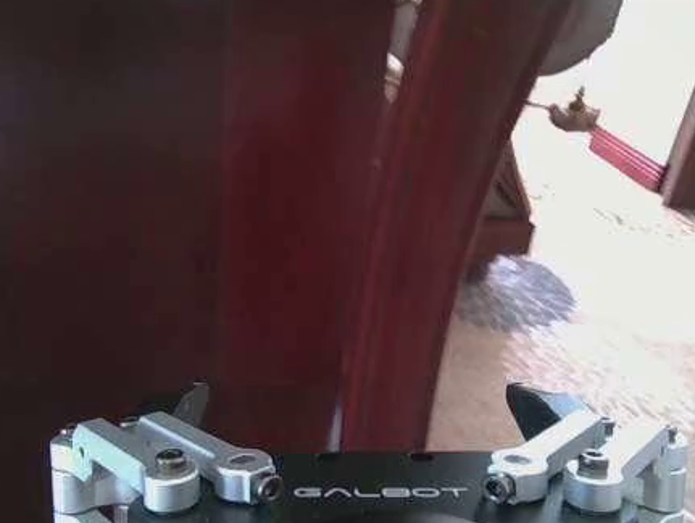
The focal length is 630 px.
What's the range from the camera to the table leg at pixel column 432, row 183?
The image puts the table leg at pixel column 432, row 183 at a depth of 40 cm.
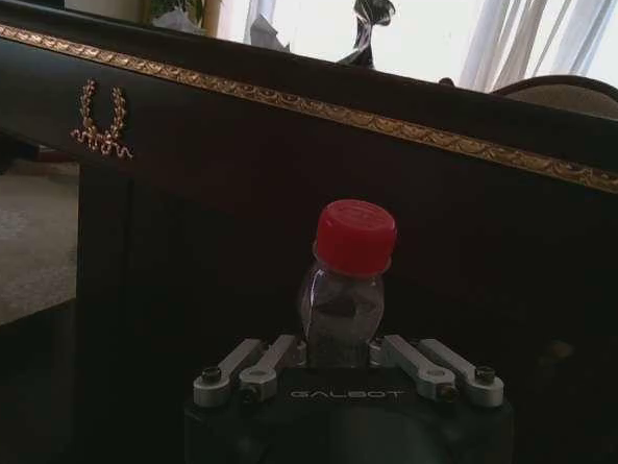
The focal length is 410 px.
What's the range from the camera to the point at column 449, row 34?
The image puts the point at column 449, row 34 at a depth of 206 cm.
